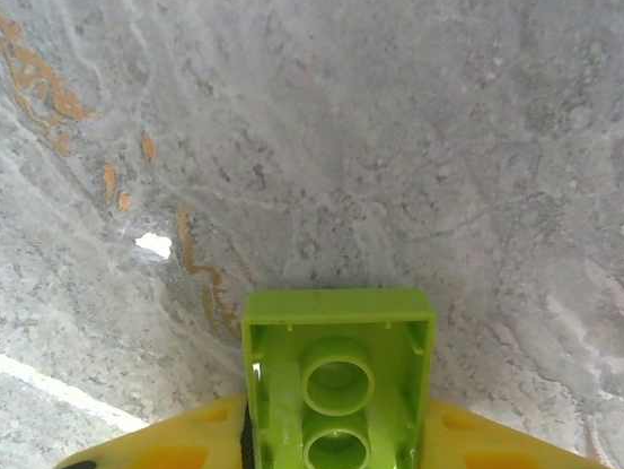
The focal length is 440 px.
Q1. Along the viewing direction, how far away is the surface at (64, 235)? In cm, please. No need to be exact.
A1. 8 centimeters.

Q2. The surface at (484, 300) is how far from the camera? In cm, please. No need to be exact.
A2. 9 centimeters, roughly.

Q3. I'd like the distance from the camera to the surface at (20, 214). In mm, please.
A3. That's 77 millimeters.

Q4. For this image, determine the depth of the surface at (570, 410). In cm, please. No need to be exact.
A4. That's 10 centimeters.

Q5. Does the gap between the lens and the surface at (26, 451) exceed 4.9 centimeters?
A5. yes

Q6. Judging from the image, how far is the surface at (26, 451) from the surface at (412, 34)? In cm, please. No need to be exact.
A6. Roughly 12 centimeters in a straight line.

